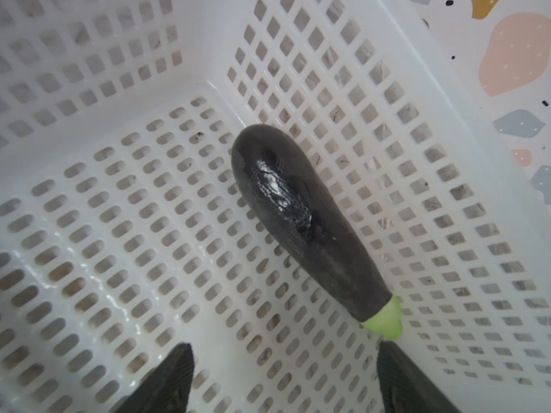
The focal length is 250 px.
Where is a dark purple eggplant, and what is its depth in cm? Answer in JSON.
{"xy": [285, 193], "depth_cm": 13.4}
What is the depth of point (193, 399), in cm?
14.0
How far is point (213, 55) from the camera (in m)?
0.158
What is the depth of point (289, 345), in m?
0.164
